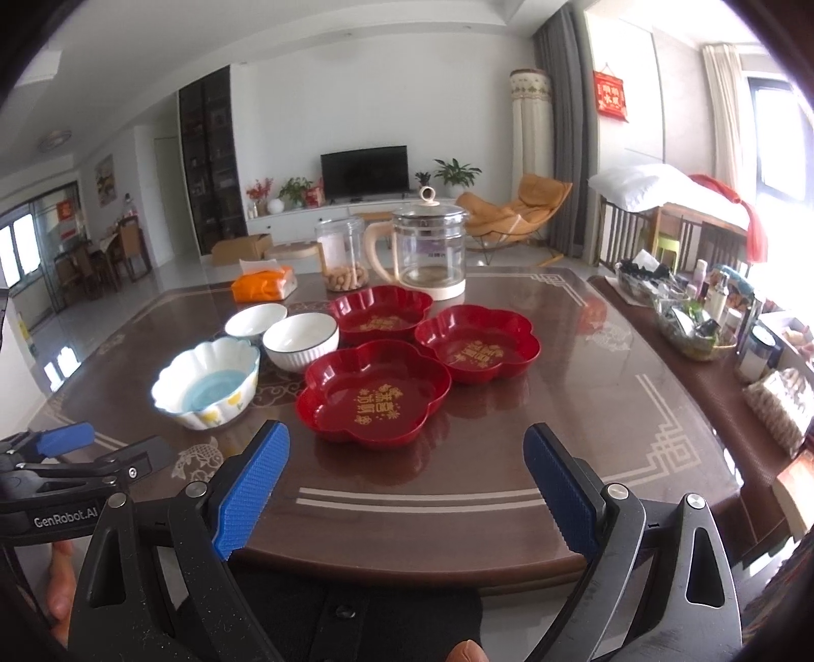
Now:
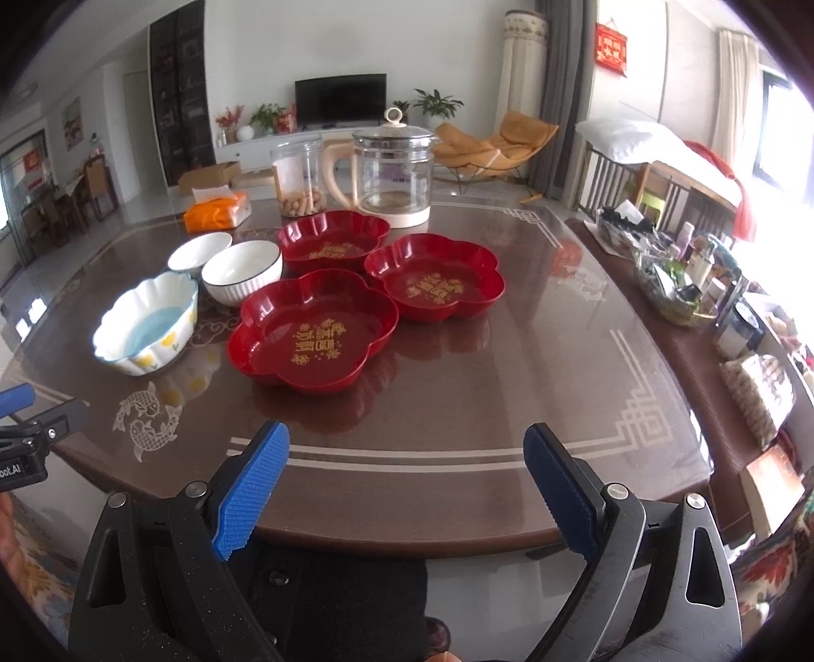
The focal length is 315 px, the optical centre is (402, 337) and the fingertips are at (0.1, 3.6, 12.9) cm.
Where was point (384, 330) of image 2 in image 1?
[438, 392]
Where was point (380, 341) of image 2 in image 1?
[436, 402]
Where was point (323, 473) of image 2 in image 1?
[386, 516]
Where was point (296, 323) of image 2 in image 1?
[354, 388]
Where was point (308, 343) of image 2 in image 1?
[368, 406]
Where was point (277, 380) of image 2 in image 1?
[345, 437]
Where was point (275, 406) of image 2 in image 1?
[338, 461]
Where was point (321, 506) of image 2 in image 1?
[386, 545]
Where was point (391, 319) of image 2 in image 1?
[444, 382]
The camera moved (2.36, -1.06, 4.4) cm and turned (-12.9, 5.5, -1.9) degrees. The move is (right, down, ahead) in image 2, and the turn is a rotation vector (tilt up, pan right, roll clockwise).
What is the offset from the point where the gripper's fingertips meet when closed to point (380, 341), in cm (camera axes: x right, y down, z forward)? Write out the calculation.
Same point in image 1: (436, 402)
Lens distortion: small
Corrected for the turn = (436, 402) rotated by (12.9, -5.5, 1.9) degrees = (404, 331)
Parallax in x = 404 - 380 = 24 px
Pixels from centre = 404 - 402 = 2 px
Depth = (focal length * move right - pixels from centre * move ahead) / parallax = (315 * 2.36 - 2 * 4.4) / 24 = (743.4 - 8.8) / 24 = 734.6 / 24 = 30.6 cm
Right of the camera = (x - centre x) * depth / focal length = (380 - 402) * 30.6 / 315 = -2.1 cm
Down from the camera = (y - centre y) * depth / focal length = (341 - 337) * 30.6 / 315 = 0.4 cm
From the fingertips = (right, down, depth) - fingertips = (-2.1, 0.4, 30.6) - (0.1, 3.6, 12.9) = (-2.2, -3.2, 17.7) cm
Between the fingers? no
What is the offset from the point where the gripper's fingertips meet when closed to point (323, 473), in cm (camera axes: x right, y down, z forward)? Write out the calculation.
Same point in image 1: (386, 516)
Lens distortion: too large to triangulate
Depth ~ 23.9 cm
Right of the camera ~ -6.6 cm
Down from the camera ~ 11.3 cm
From the fingertips = (right, down, depth) - fingertips = (-6.6, 11.3, 23.9) - (0.1, 3.6, 12.9) = (-6.7, 7.7, 11.0) cm
Between the fingers? no
